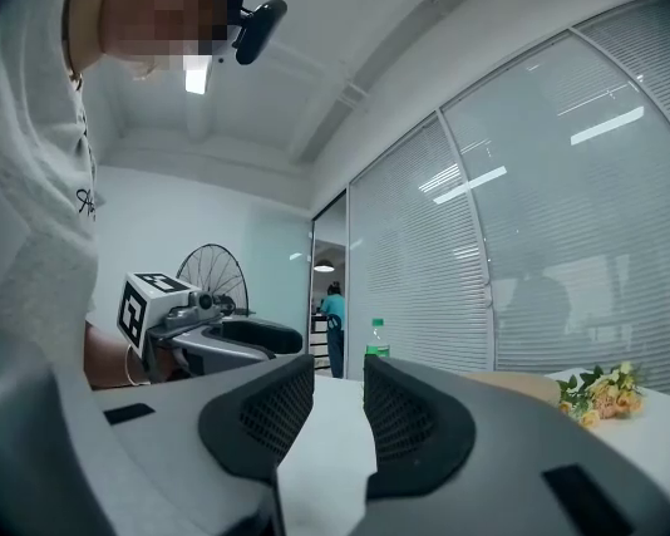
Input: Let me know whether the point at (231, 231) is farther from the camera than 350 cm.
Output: no
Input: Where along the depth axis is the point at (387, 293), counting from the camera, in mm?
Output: approx. 1246 mm
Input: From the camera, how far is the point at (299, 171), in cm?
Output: approx. 265.0 cm
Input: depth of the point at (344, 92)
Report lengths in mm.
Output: approx. 1683 mm
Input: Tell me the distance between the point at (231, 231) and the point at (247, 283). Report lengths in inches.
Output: approx. 24.3 in
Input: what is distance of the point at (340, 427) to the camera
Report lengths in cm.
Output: approx. 33.9 cm
